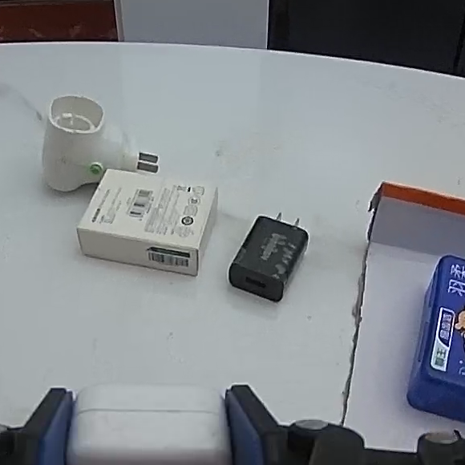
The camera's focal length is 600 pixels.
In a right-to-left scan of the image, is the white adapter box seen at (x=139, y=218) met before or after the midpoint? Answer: after
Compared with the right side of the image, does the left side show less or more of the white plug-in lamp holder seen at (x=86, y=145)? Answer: more
